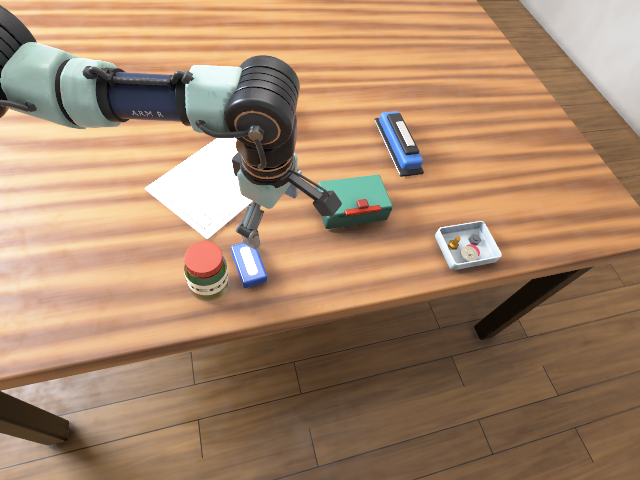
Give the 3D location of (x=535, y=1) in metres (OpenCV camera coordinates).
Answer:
(1.504, -1.664, 2.904)

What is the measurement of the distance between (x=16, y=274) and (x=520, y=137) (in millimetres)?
1154

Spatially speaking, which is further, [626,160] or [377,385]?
[626,160]

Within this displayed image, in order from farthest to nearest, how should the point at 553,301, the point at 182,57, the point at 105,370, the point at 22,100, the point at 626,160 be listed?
the point at 626,160 > the point at 553,301 > the point at 105,370 > the point at 182,57 > the point at 22,100

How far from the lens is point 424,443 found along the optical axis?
1.353m

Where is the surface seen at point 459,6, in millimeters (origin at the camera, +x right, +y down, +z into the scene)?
(470, -787, 1402)

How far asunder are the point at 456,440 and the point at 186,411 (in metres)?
0.880

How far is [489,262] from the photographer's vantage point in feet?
2.784

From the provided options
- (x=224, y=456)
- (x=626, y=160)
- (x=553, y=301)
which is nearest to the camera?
(x=224, y=456)

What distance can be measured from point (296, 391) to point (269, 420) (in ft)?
0.406

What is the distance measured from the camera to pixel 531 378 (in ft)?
4.978

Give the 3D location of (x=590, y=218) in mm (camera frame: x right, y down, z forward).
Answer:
(625, -50, 962)

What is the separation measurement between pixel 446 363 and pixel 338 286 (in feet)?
2.983

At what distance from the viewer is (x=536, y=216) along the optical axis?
94.4 centimetres

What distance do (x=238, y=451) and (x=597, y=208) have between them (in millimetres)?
1192

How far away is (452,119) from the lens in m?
1.086

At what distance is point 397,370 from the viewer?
1.469m

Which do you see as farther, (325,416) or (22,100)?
(325,416)

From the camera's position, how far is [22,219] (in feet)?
2.541

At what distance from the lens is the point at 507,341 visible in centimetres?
158.3

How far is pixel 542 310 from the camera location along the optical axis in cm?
167.5

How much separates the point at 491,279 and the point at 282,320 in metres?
0.430

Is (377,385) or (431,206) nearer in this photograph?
(431,206)
